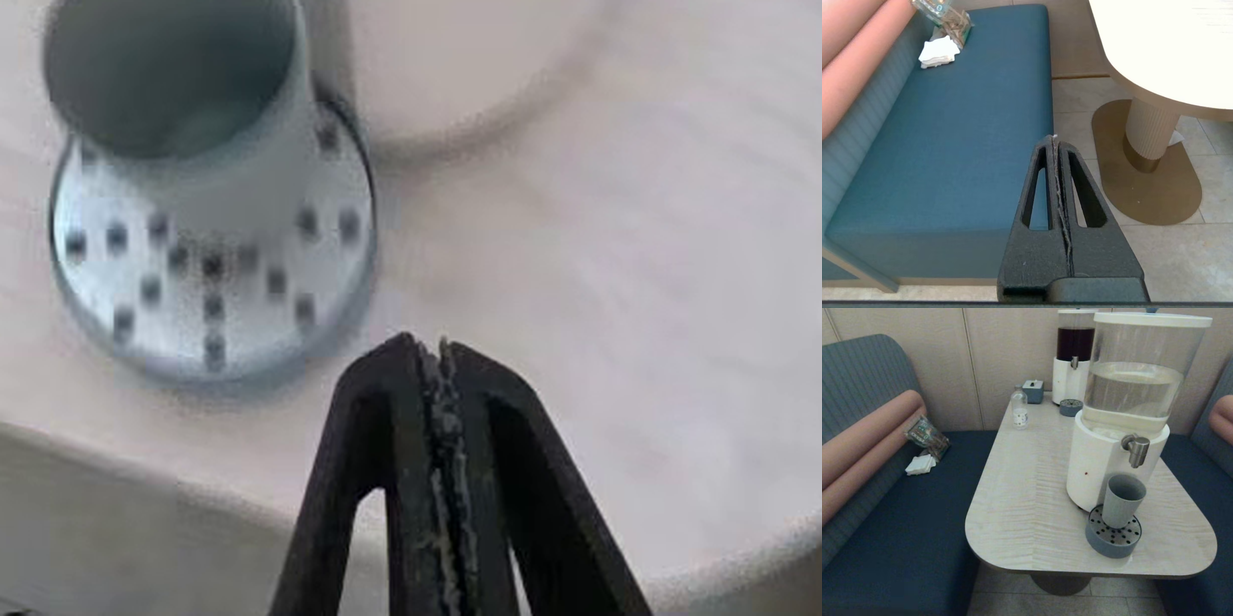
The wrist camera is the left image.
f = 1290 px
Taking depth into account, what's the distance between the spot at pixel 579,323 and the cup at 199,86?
about 18.3 centimeters
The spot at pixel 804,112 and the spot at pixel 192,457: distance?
about 27.3 centimeters
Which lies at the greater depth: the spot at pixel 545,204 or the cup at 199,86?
the spot at pixel 545,204
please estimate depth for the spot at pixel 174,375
about 45.4 centimeters
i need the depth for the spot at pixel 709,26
about 53.0 centimeters
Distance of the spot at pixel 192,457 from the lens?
about 48.5 centimeters
